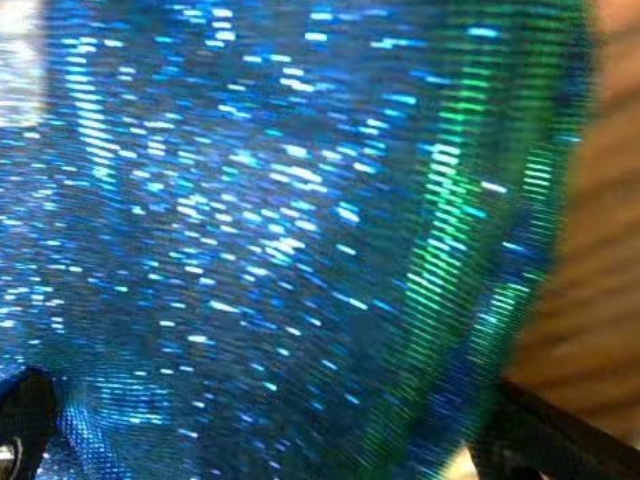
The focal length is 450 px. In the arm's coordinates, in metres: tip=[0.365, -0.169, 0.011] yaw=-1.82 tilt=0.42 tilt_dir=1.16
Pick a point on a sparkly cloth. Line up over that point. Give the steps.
Sparkly cloth: at (233, 193)
Where the gripper would land: (256, 394)
Error right in the image ≈ -0.008 m
Error up in the image ≈ 0.041 m
Image right, in the arm's axes = (cos(yaw), sin(yaw)) = (cos(-1.82), sin(-1.82)) = (-0.247, -0.969)
Image up, in the arm's axes = (-sin(yaw), cos(yaw)) = (0.969, -0.247)
Move = error right · image right + error up · image up = -0.008 · (-0.247, -0.969) + 0.041 · (0.969, -0.247) = (0.042, -0.002) m
Target = tip + move = (0.365, -0.169) + (0.042, -0.002) = (0.407, -0.171) m
Length of the move = √(0.042² + (-0.002)²) = 0.042 m
Already lined up (within 0.02 m)? 0.042 ≥ 0.02, so no
